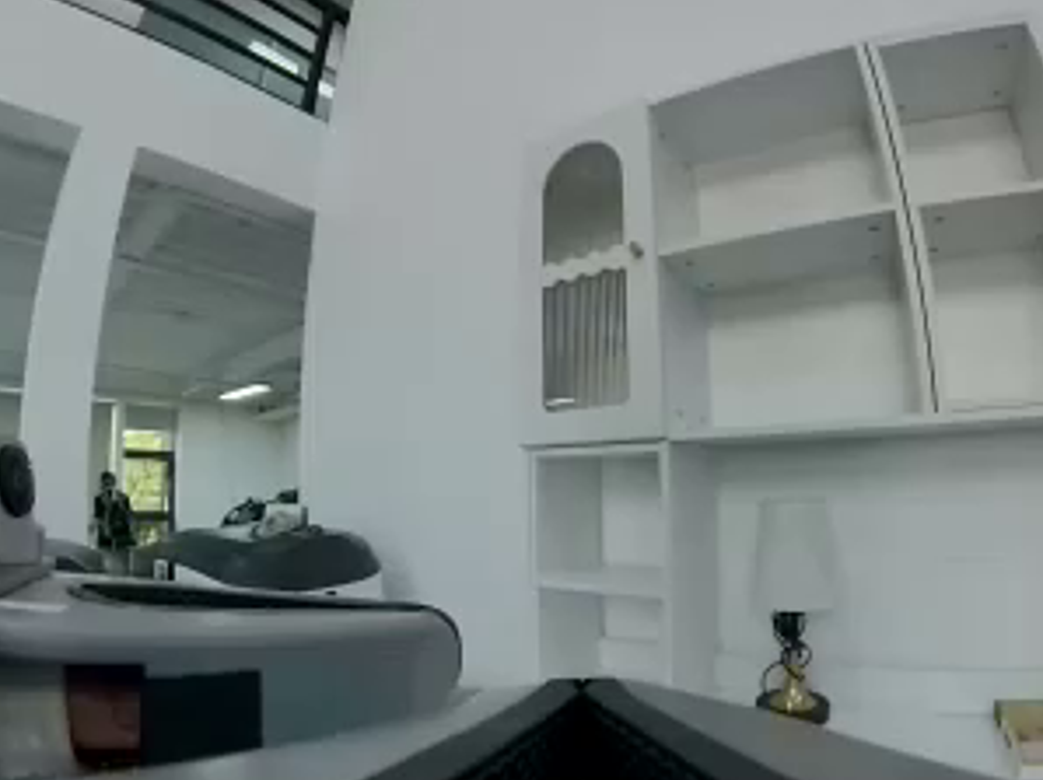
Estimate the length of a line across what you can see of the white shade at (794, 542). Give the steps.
Physical size ≈ 17.3 cm
Edge pixels: (794, 501), (794, 610)
Size in pixels = 610 - 501 = 109 px
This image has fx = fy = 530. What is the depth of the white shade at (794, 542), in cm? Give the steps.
Distance = focal length * physical size / size in pixels = 530 * 17.3 / 109 = 84.1 cm
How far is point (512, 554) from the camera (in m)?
1.289
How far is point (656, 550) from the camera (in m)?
1.107
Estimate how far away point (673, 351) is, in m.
0.897
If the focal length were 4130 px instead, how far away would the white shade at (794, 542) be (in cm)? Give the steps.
Distance = focal length * physical size / size in pixels = 4130 * 17.3 / 109 = 655.5 cm
